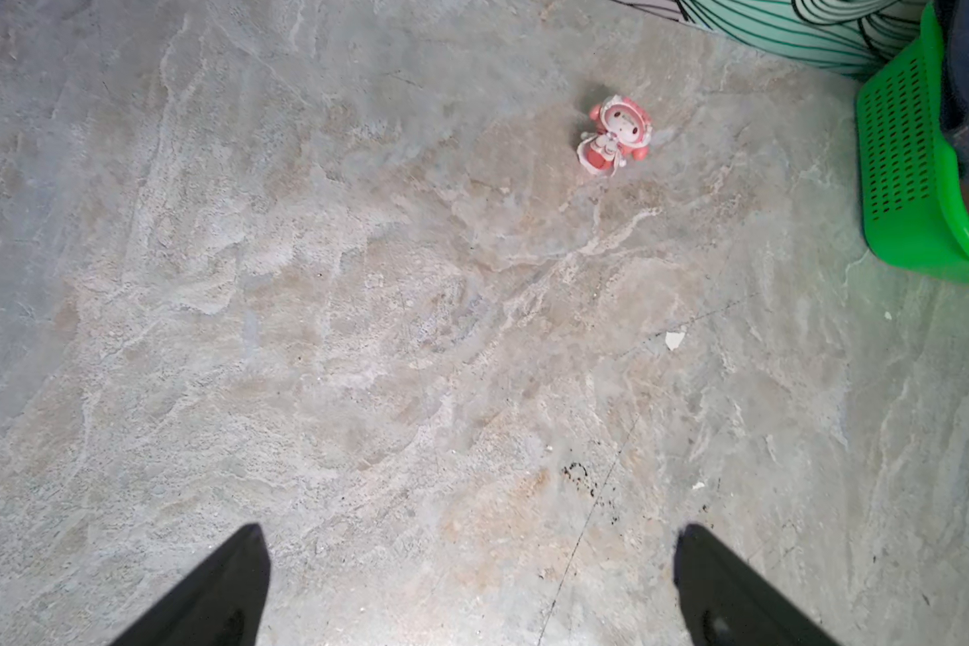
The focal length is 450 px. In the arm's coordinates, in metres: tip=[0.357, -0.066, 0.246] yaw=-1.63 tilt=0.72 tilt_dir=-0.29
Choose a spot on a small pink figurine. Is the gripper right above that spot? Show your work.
Small pink figurine: pixel (623, 124)
Where the gripper would land: (398, 444)
Gap right in the picture ≈ 0.176 m
Gap up in the picture ≈ 0.240 m
Picture right, in the arm's axes = (cos(yaw), sin(yaw)) = (cos(-1.63), sin(-1.63)) = (-0.059, -0.998)
Picture up, in the arm's axes = (-sin(yaw), cos(yaw)) = (0.998, -0.059)
Move = gap right * picture right + gap up * picture up = 0.176 * (-0.059, -0.998) + 0.240 * (0.998, -0.059) = (0.229, -0.190) m
Target = tip + move = (0.357, -0.066) + (0.229, -0.190) = (0.586, -0.256) m
Length of the move = sqrt(0.229^2 + (-0.190)^2) = 0.298 m
Lined up (within 0.02 m)? 0.298 >= 0.02, so no
